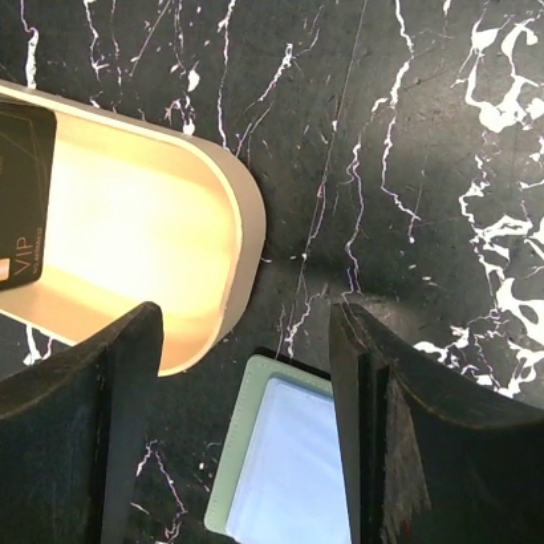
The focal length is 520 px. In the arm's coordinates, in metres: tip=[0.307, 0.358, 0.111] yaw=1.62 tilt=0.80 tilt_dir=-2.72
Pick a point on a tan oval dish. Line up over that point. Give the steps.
Tan oval dish: pixel (158, 215)
Where the gripper would land: (321, 262)
Gap right in the picture ≈ -0.080 m
Gap up in the picture ≈ 0.019 m
Picture right, in the arm's axes = (cos(yaw), sin(yaw)) = (cos(1.62), sin(1.62)) = (-0.049, 0.999)
Picture up, in the arm's axes = (-sin(yaw), cos(yaw)) = (-0.999, -0.049)
Move = gap right * picture right + gap up * picture up = -0.080 * (-0.049, 0.999) + 0.019 * (-0.999, -0.049) = (-0.015, -0.081) m
Target = tip + move = (0.307, 0.358) + (-0.015, -0.081) = (0.292, 0.277) m
Distance to move = sqrt((-0.015)^2 + (-0.081)^2) = 0.082 m
Lined up already (within 0.02 m)? 0.082 >= 0.02, so no
